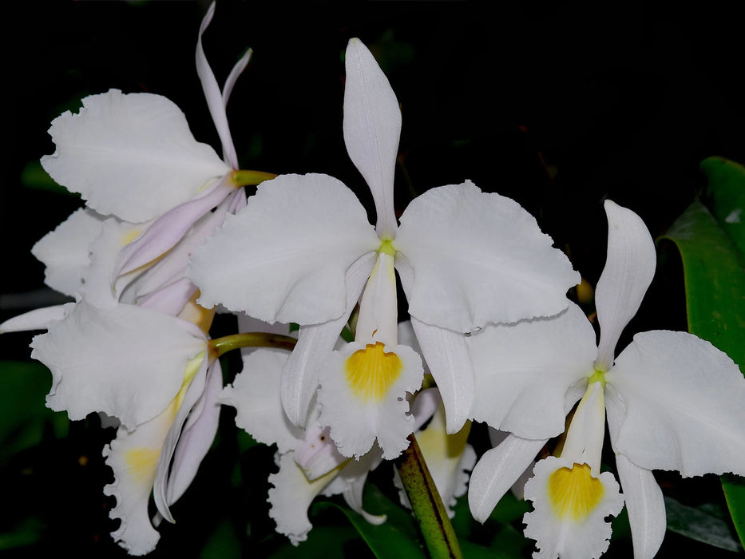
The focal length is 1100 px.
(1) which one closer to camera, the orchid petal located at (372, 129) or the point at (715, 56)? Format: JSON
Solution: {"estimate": "orchid petal located at (372, 129)"}
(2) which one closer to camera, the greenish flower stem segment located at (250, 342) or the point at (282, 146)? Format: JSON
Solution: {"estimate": "greenish flower stem segment located at (250, 342)"}
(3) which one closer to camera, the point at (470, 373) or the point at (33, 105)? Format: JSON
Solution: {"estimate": "point at (470, 373)"}
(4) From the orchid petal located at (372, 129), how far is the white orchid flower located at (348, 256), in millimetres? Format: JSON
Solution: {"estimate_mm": 55}
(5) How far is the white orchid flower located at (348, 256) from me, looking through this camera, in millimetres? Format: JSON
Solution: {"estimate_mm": 454}
